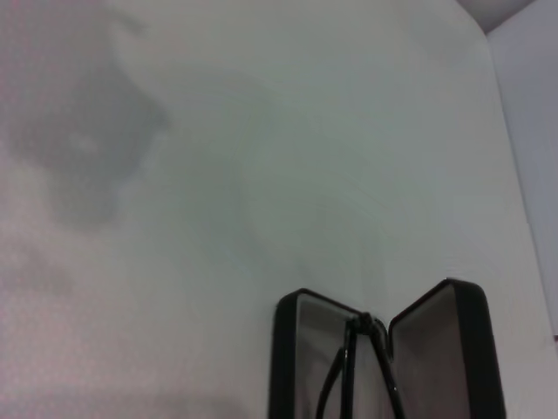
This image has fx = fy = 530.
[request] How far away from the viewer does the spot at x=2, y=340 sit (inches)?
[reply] Approx. 6.6 inches.
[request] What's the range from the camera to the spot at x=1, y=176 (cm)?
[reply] Approx. 18.6 centimetres.
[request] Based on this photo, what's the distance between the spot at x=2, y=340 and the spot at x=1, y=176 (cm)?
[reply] Approx. 5.7 centimetres.
